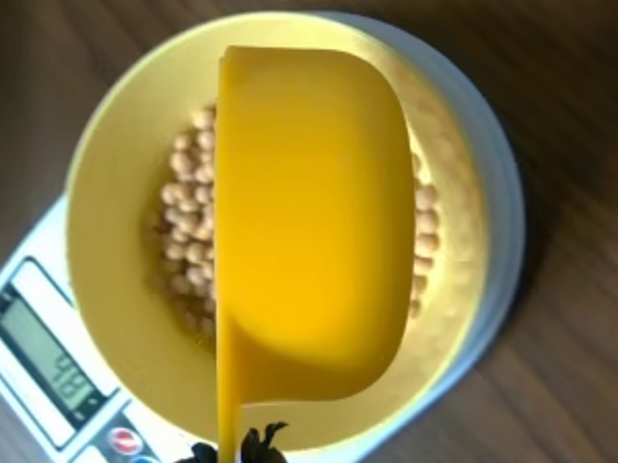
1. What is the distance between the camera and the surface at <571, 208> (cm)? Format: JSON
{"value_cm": 24}
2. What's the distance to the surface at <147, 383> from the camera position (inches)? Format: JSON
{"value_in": 8}
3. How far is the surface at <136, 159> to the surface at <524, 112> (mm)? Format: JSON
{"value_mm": 134}
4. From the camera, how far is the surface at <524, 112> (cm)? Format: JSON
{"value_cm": 24}
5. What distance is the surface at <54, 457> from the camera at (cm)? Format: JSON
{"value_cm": 27}
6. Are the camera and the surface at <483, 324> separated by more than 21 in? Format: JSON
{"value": false}
